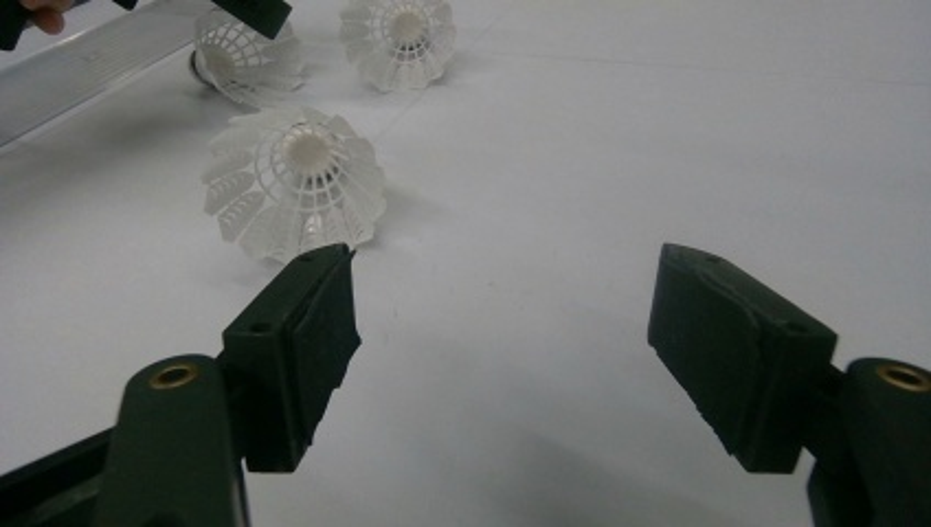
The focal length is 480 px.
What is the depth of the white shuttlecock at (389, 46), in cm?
27.1
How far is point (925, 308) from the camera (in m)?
0.141
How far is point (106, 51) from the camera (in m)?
0.402
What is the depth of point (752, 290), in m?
0.077
